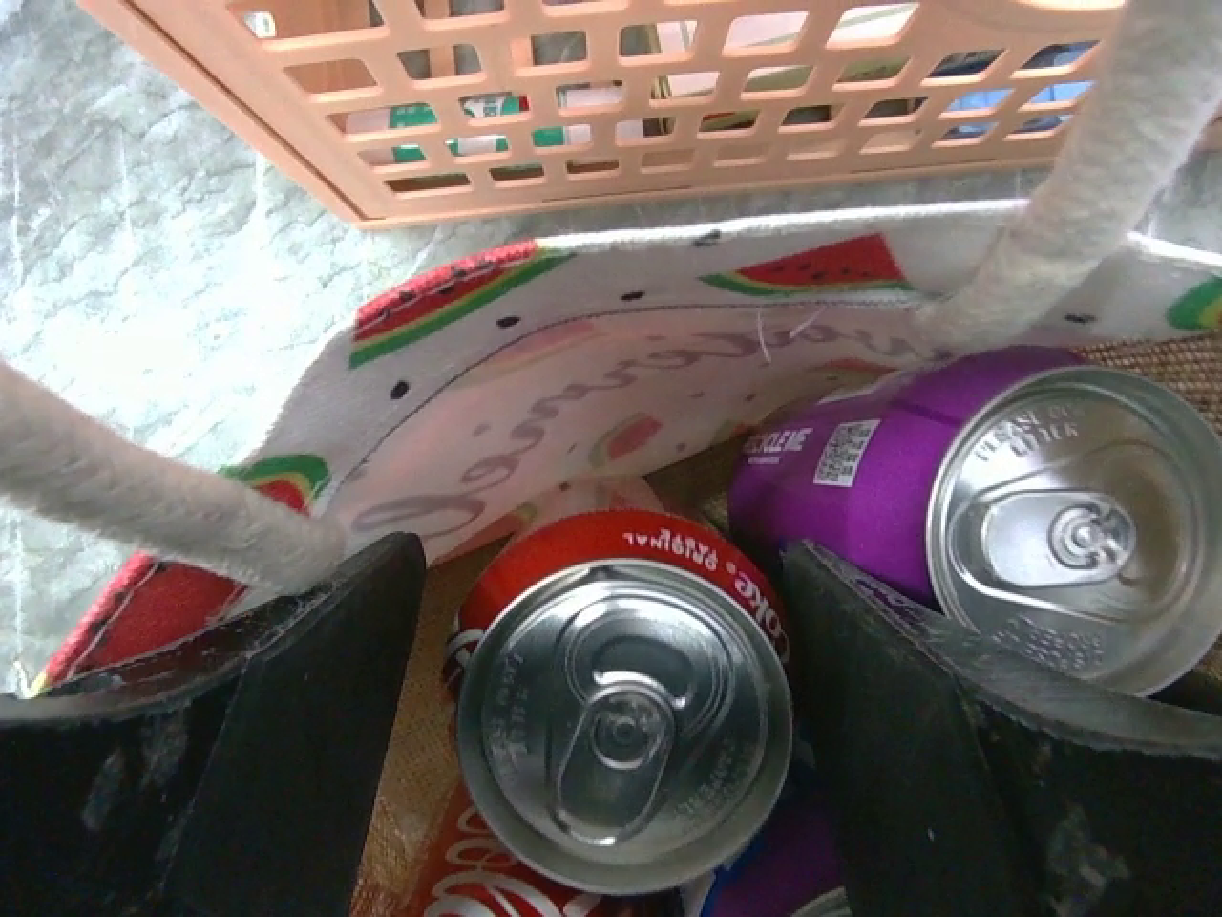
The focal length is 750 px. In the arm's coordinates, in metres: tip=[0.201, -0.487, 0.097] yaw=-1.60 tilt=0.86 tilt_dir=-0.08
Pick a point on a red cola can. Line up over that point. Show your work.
Red cola can: at (625, 717)
Where the gripper would land: (615, 557)
Gap right in the image ≈ 0.000 m
Gap up in the image ≈ -0.020 m
Image right, in the arm's axes = (cos(yaw), sin(yaw)) = (cos(-1.60), sin(-1.60)) = (-0.029, -1.000)
Image up, in the arm's axes = (-sin(yaw), cos(yaw)) = (1.000, -0.029)
Move = gap right × image right + gap up × image up = 0.000 × (-0.029, -1.000) + (-0.020) × (1.000, -0.029) = (-0.020, 0.001) m
Target = tip + move = (0.201, -0.487) + (-0.020, 0.001) = (0.181, -0.486) m
Distance to move = √((-0.020)² + 0.001²) = 0.02002 m
Lined up before moving (within 0.02 m)? 0.02002 ≥ 0.02, so no
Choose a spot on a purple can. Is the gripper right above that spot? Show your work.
Purple can: at (993, 501)
Where the gripper would land: (615, 557)
Gap right in the image ≈ 0.059 m
Gap up in the image ≈ 0.013 m
Image right, in the arm's axes = (cos(yaw), sin(yaw)) = (cos(-1.60), sin(-1.60)) = (-0.029, -1.000)
Image up, in the arm's axes = (-sin(yaw), cos(yaw)) = (1.000, -0.029)
Move = gap right × image right + gap up × image up = 0.059 × (-0.029, -1.000) + 0.013 × (1.000, -0.029) = (0.011, -0.059) m
Target = tip + move = (0.201, -0.487) + (0.011, -0.059) = (0.212, -0.546) m
Distance to move = √(0.011² + (-0.059)²) = 0.060 m
Lined up (within 0.02 m)? 0.060 ≥ 0.02, so no
